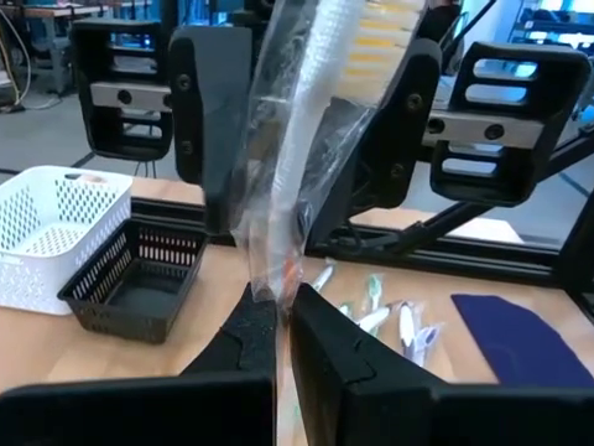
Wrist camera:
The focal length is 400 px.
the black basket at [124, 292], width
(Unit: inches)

4.4 in

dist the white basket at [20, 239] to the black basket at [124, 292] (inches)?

6.8 in

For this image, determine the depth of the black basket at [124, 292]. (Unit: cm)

45.9 cm

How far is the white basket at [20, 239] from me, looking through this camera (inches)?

20.3 in

